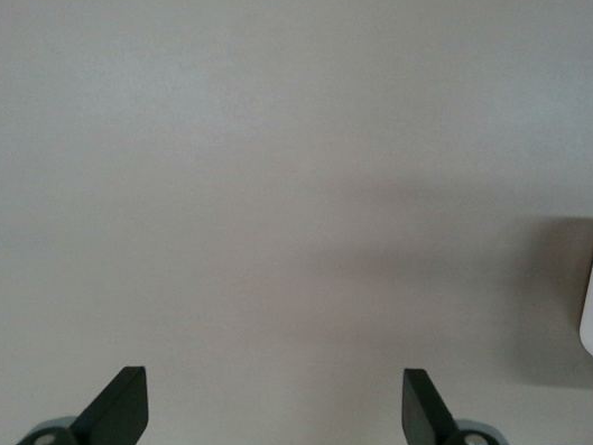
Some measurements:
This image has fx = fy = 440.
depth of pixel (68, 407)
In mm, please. Somewhere near 677 mm.
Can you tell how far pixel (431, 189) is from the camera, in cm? That's 59.0 cm.
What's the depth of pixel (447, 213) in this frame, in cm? It's 59.5 cm away.
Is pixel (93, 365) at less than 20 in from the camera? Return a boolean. false
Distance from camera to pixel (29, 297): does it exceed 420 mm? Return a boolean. true
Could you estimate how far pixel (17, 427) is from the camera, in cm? Maybe 68.8 cm.
